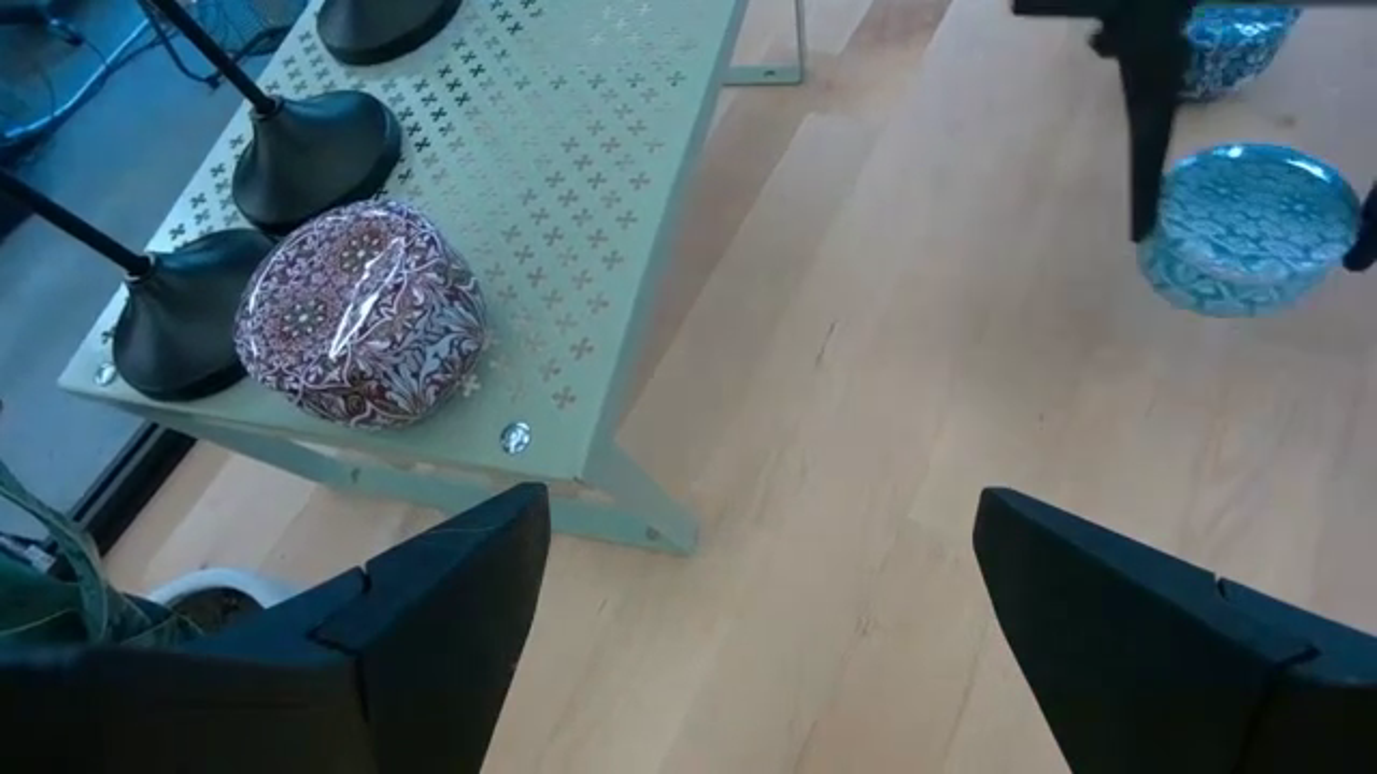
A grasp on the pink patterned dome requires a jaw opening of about 6.3 cm.
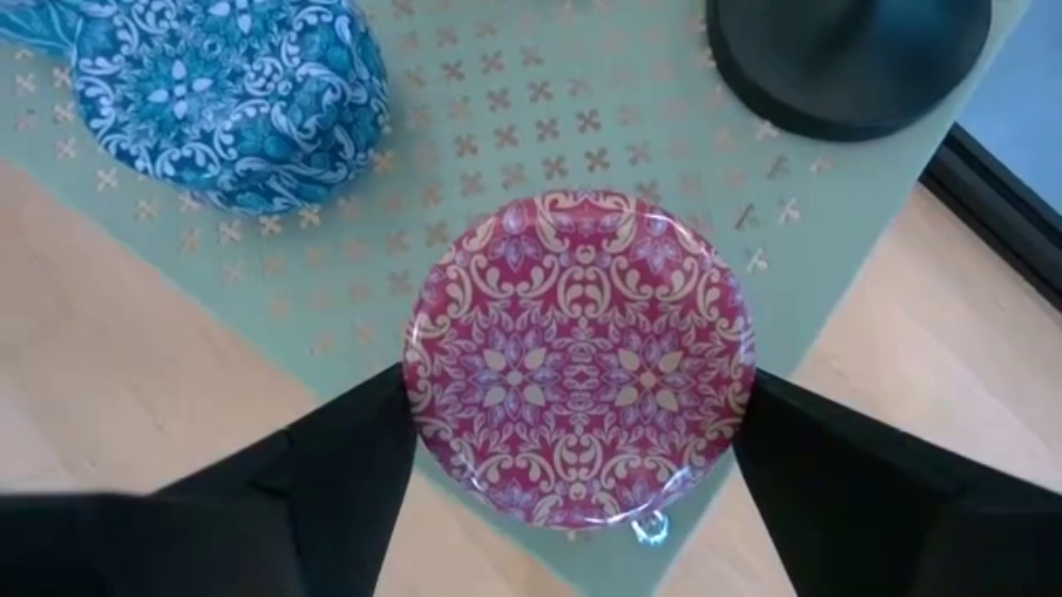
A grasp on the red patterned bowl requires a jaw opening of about 5.9 cm.
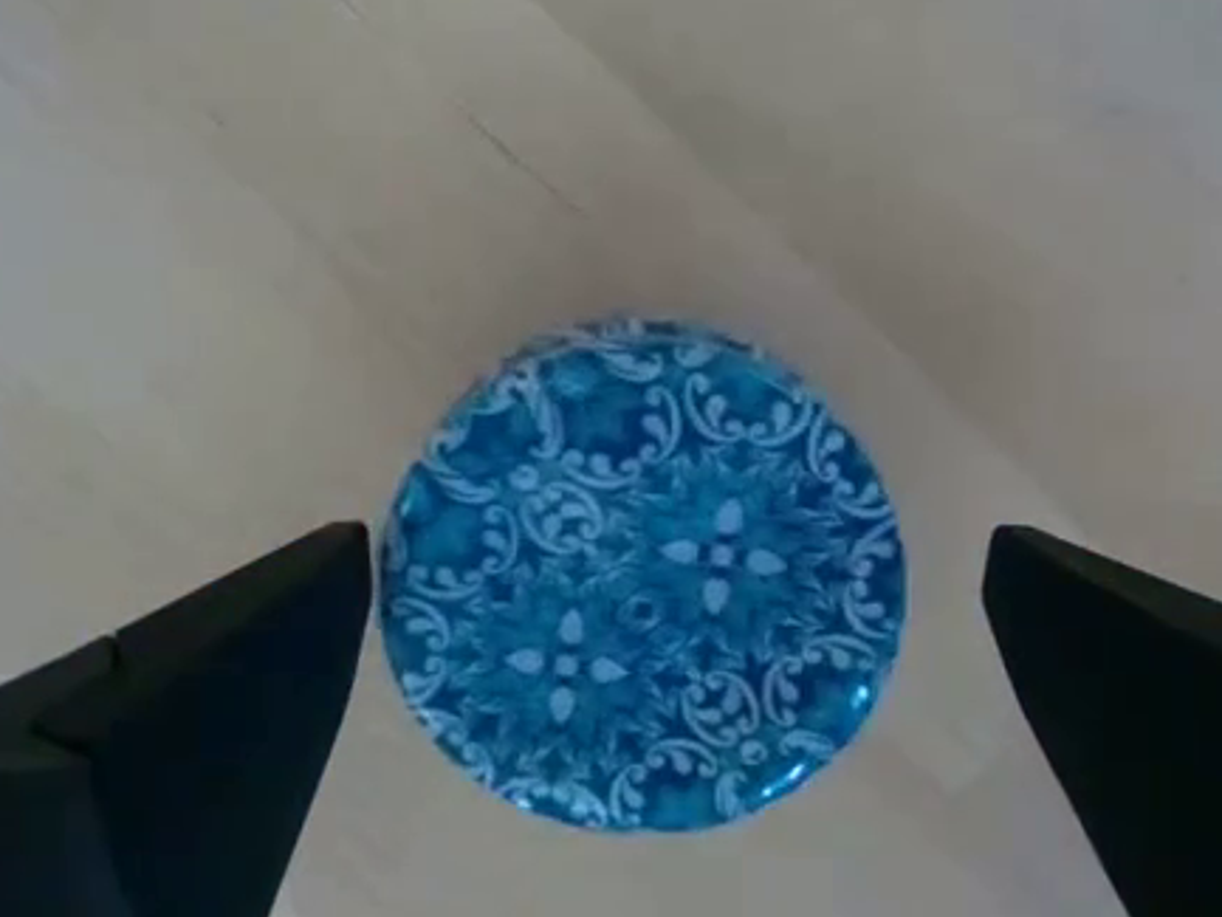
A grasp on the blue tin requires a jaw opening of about 5.8 cm.
